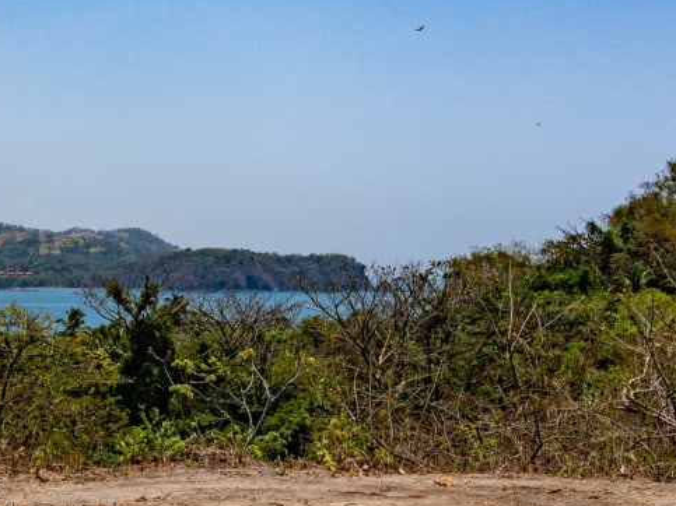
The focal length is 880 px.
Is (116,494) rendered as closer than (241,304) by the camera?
Yes

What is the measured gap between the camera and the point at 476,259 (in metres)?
23.5

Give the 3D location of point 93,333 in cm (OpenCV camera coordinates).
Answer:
(-464, 153, 1610)

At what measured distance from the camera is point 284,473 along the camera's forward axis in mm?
8416

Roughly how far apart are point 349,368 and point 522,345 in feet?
8.41

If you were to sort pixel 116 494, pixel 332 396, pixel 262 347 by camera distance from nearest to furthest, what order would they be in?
pixel 116 494, pixel 332 396, pixel 262 347

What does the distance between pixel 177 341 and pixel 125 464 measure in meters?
7.69

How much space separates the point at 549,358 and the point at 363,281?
3.10m

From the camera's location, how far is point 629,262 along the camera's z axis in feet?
80.5

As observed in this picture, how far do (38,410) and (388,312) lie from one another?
19.2 feet

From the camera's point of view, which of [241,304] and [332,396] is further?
[241,304]

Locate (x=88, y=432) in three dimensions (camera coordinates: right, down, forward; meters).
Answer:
(-3.99, 2.91, 13.56)

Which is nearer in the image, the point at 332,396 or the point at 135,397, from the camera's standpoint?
the point at 332,396

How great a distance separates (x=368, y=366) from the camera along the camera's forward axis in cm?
1325

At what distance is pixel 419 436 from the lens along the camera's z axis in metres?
11.4

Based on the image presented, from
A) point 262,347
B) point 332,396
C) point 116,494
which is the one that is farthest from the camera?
point 262,347

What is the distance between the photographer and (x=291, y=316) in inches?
672

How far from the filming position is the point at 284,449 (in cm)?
1282

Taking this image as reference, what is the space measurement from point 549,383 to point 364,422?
93.2 inches

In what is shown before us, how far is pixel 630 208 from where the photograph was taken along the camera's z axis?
34.5 metres

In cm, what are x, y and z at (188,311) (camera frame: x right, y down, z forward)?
(-290, 113, 1671)

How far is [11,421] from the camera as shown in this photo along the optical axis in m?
12.2

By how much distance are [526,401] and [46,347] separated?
296 inches
